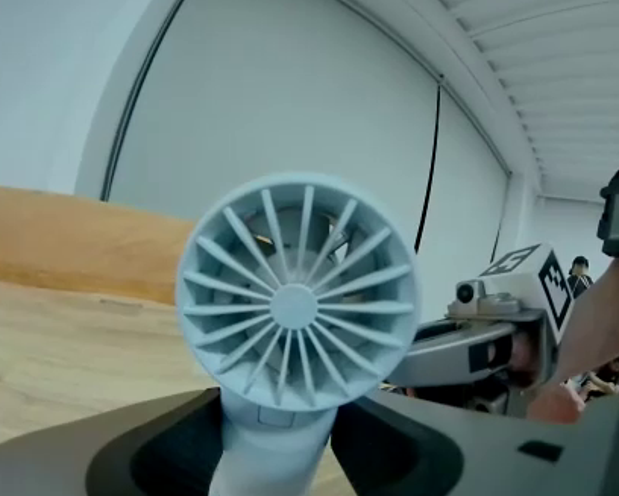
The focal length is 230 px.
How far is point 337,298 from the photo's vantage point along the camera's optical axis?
6.2 centimetres

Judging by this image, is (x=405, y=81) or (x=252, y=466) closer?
(x=252, y=466)

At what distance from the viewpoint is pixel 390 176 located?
136.9cm

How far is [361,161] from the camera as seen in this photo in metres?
1.25

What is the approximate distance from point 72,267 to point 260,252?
753 millimetres

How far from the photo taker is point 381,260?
2.62 inches

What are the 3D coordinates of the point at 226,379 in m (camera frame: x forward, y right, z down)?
(0.055, -0.023, 0.037)

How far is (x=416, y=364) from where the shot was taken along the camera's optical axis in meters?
0.13

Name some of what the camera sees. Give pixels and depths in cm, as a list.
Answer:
- pale fan (296,304): 5.9 cm

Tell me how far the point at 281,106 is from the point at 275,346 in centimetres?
117.3

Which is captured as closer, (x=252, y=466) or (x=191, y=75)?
(x=252, y=466)

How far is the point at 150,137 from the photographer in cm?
74.6

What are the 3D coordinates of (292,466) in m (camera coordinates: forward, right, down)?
(0.066, -0.004, 0.084)

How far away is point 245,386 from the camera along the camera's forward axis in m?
0.06

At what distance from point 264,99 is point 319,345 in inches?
45.77

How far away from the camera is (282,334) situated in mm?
60

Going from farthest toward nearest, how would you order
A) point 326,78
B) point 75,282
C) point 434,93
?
point 434,93, point 326,78, point 75,282

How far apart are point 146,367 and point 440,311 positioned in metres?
2.11
